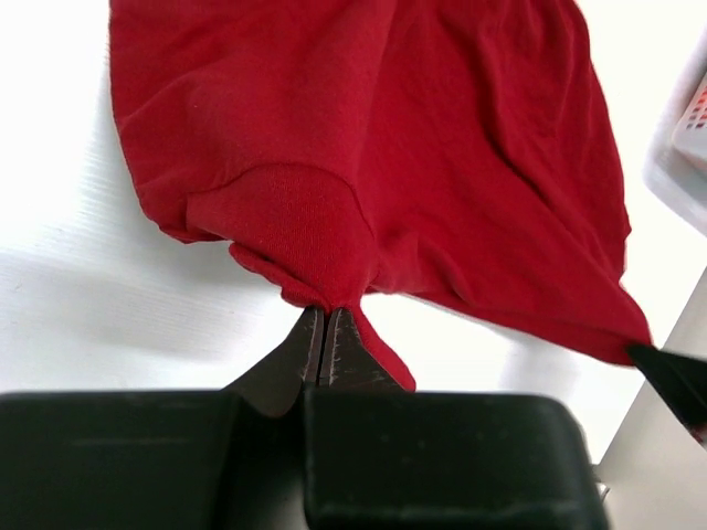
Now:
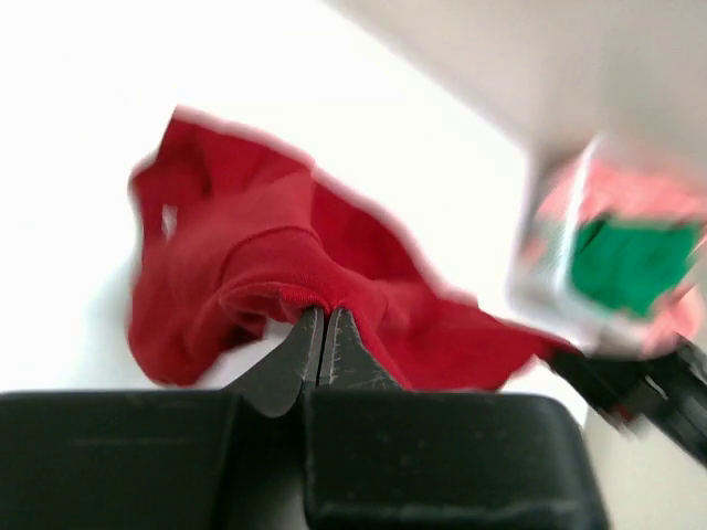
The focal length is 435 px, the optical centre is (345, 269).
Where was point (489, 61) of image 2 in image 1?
out of view
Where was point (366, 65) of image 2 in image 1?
out of view
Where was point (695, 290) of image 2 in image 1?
out of view
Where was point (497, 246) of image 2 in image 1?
[661, 89]
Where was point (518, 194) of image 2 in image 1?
out of view
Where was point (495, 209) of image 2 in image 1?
[677, 31]
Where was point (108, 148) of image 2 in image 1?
out of view
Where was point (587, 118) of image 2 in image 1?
out of view
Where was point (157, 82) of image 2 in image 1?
out of view
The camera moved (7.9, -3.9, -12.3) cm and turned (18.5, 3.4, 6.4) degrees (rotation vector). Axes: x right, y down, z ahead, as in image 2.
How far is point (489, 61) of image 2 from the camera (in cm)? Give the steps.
Same point in image 1: out of view, so can't triangulate
Depth by eye ~ 58.8 cm
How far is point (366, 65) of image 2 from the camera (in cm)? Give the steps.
Same point in image 1: out of view, so can't triangulate
Depth by eye ~ 57.6 cm
